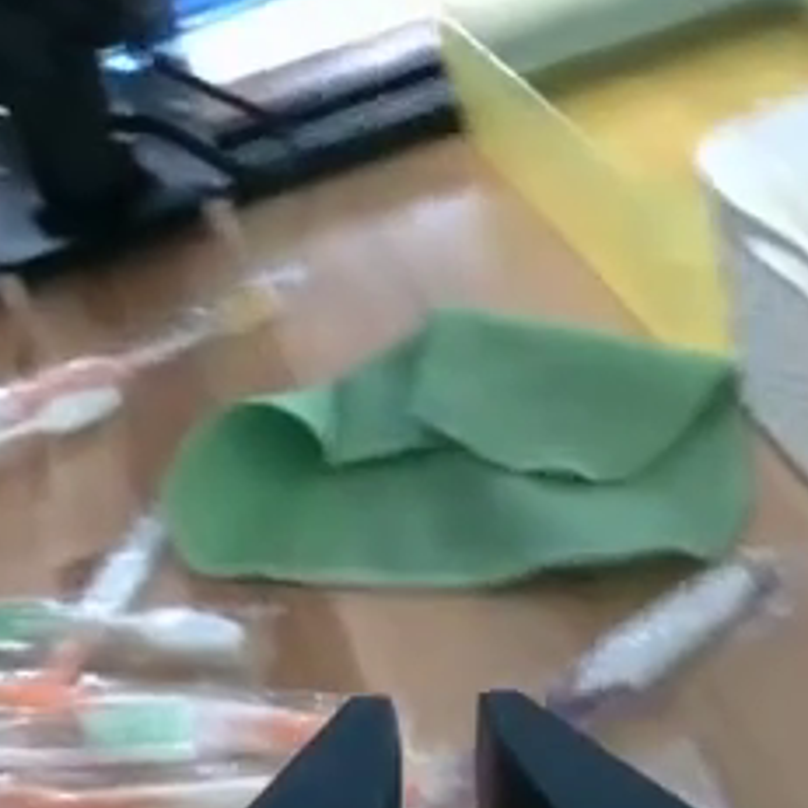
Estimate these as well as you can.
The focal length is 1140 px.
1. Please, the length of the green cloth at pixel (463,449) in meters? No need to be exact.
It measures roughly 0.17 metres.
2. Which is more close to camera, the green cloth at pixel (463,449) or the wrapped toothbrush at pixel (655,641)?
It's the wrapped toothbrush.
